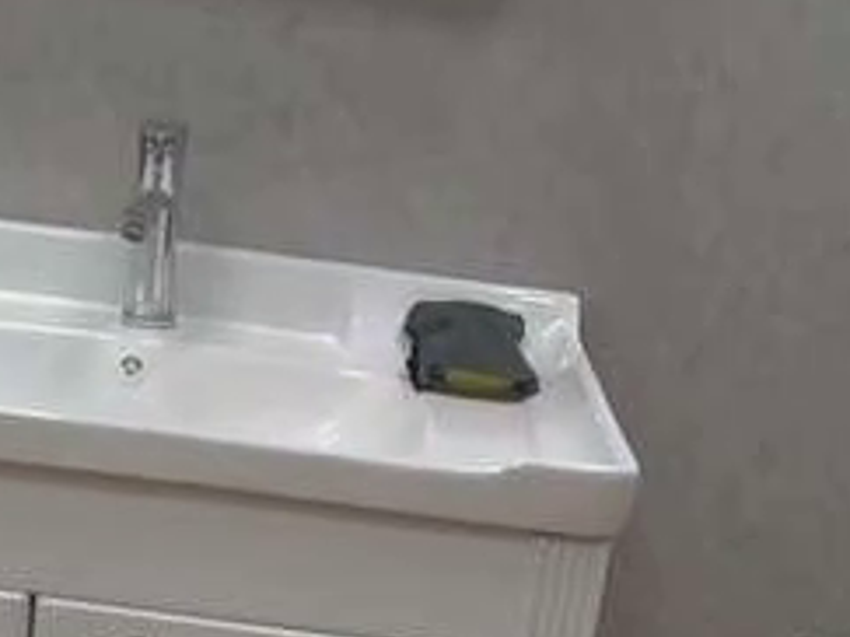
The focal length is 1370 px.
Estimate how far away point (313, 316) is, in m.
1.273
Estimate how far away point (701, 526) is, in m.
1.324
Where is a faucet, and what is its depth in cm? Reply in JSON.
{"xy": [148, 222], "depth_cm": 119.1}
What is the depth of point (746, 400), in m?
1.297
